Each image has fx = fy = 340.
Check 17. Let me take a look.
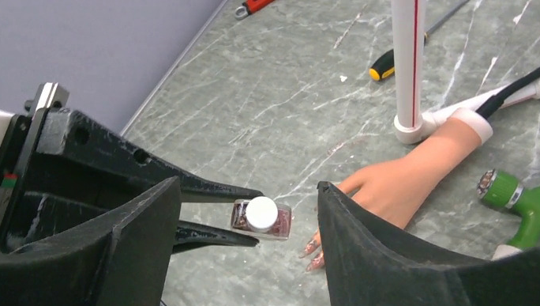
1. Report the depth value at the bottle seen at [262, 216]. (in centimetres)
In camera coordinates, the bottle seen at [262, 216] has a depth of 17.4 centimeters.
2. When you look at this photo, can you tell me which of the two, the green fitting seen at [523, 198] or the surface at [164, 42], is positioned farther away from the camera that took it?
Of the two, the green fitting seen at [523, 198] and the surface at [164, 42], the farther is the surface at [164, 42].
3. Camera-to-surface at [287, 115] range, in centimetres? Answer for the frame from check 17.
In camera coordinates, the surface at [287, 115] has a depth of 55.5 centimeters.
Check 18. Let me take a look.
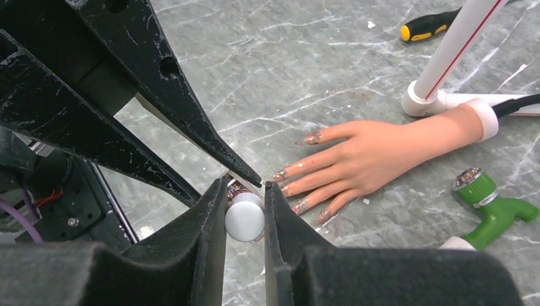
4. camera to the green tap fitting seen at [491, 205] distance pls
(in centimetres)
Looking through the camera, the green tap fitting seen at [491, 205] is about 38.2 centimeters away.
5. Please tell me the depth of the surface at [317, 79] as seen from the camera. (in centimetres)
The photo places the surface at [317, 79] at a depth of 47.8 centimeters.
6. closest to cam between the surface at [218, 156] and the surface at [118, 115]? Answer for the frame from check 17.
Of the surface at [218, 156] and the surface at [118, 115], the lower depth value goes to the surface at [218, 156].
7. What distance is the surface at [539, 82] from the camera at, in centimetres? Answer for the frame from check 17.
By my estimate, the surface at [539, 82] is 41.4 centimeters from the camera.
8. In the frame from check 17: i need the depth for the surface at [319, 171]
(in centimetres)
Seen from the camera, the surface at [319, 171] lies at a depth of 49.7 centimeters.
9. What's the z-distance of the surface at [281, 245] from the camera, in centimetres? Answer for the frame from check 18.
The distance from the camera to the surface at [281, 245] is 3.4 centimeters.
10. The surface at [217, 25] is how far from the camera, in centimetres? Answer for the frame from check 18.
The surface at [217, 25] appears at a camera distance of 52.3 centimeters.
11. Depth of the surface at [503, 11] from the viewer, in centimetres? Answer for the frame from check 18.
The distance between the lens and the surface at [503, 11] is 48.8 centimeters.
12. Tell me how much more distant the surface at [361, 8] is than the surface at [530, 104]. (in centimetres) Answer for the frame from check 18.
The range offset of the surface at [361, 8] beyond the surface at [530, 104] is 11.2 centimeters.
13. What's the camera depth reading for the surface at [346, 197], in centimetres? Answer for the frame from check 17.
The depth of the surface at [346, 197] is 12.2 centimeters.
